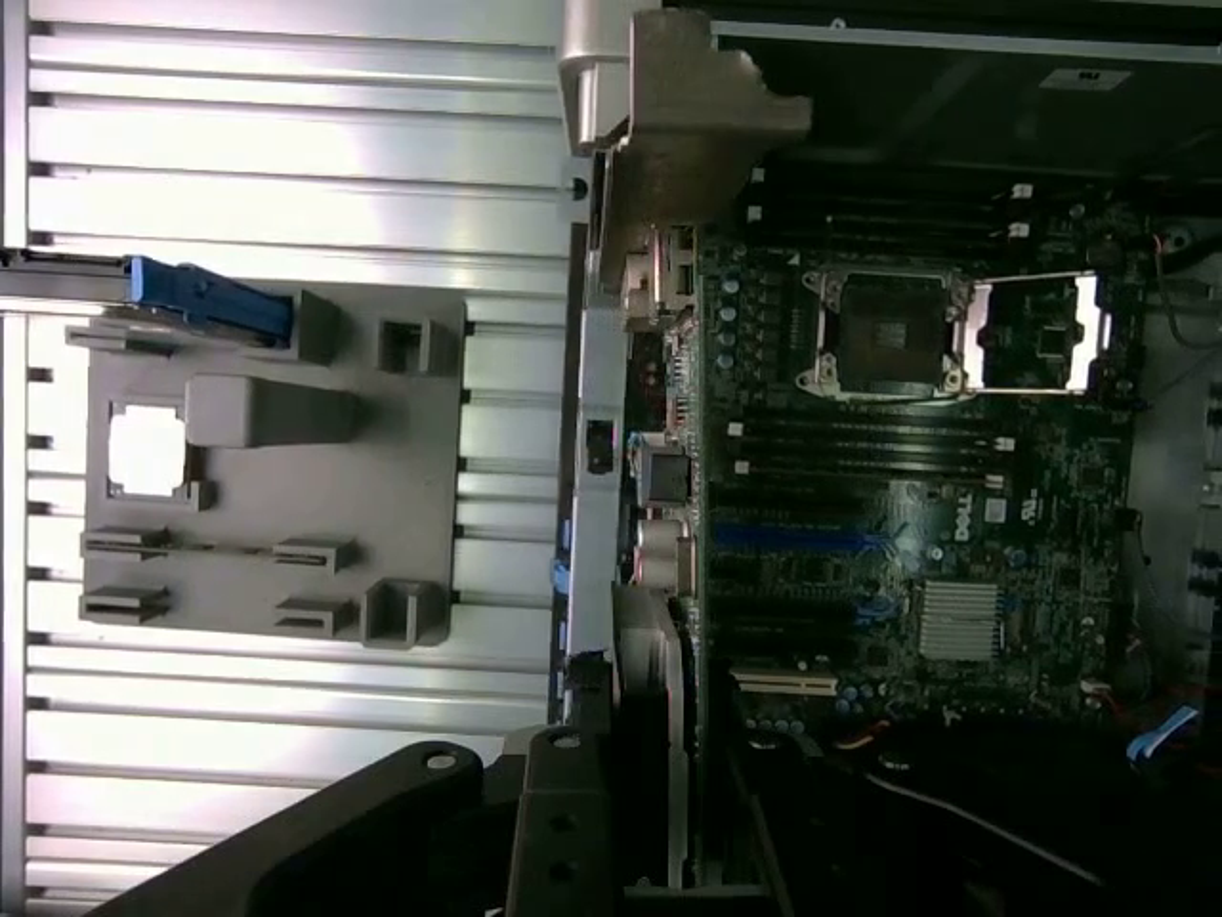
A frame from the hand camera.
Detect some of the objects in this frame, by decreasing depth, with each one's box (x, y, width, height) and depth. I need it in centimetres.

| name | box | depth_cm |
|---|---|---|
| green computer motherboard | [674, 233, 468, 499] | 42.5 |
| white square chip | [983, 497, 25, 26] | 42.4 |
| blue plastic connector | [128, 256, 166, 92] | 31.6 |

